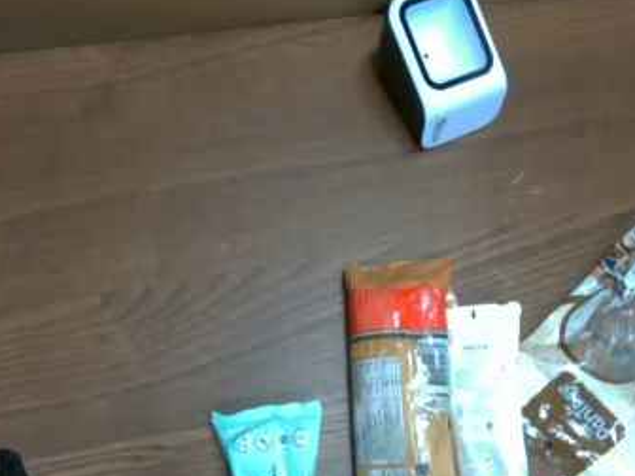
Query: Camera distance of pixel x=537, y=176, in cm?
Result: 59.7
Query: Camera distance of pixel x=526, y=371, in cm?
Result: 50.6
Query: Camera distance of pixel x=564, y=148, in cm?
Result: 61.2
Query: Camera distance of pixel x=505, y=112, in cm?
Result: 62.3
Query: Camera distance of pixel x=282, y=125, in cm?
Result: 59.7
